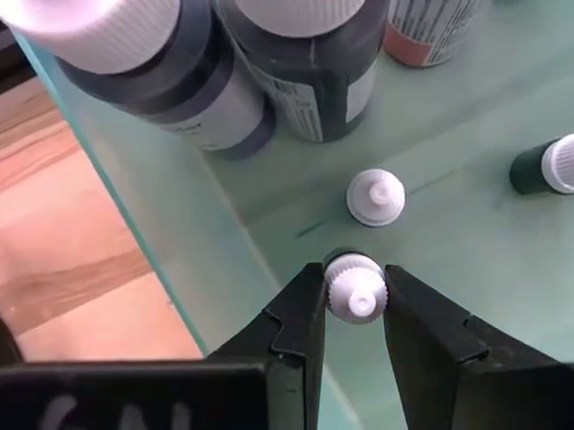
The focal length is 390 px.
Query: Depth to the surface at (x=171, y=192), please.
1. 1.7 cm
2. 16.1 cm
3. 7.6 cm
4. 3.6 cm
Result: 2
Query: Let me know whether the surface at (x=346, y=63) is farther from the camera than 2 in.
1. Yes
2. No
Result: 1
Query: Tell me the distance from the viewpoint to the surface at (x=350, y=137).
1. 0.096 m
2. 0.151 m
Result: 2
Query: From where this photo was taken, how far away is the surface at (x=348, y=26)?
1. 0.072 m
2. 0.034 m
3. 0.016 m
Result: 1
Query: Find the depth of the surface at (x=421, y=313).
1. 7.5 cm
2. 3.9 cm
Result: 1
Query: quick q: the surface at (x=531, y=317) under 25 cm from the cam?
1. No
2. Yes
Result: 2
